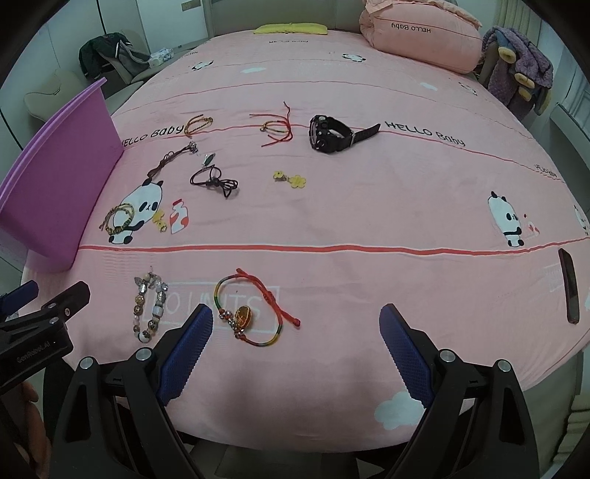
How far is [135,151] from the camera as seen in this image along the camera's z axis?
341mm

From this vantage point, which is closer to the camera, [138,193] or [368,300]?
[368,300]

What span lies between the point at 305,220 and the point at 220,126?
26.6 cm

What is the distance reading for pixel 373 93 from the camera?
1.408 ft

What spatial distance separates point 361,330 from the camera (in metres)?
0.194

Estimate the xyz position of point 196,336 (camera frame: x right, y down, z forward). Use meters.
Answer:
(-0.047, 0.040, 0.092)

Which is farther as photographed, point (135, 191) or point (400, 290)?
point (135, 191)

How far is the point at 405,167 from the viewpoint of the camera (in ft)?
0.974

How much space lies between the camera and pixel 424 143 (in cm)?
33.4

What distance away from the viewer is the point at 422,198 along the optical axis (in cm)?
26.7

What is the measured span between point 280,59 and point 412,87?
17.78 inches

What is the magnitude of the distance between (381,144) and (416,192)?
11.0cm

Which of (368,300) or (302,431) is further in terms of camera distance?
(368,300)

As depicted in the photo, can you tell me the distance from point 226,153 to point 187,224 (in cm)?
13.6

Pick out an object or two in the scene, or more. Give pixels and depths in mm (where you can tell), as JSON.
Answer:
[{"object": "black watch", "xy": [332, 134], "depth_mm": 289}, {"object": "dark phone", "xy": [569, 290]}, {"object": "purple garment", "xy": [532, 60]}, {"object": "amber charm", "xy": [244, 317], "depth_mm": 192}]

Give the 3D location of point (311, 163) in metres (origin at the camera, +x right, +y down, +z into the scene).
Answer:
(0.019, -0.121, 0.296)

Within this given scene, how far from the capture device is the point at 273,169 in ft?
0.950

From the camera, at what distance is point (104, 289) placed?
0.211m
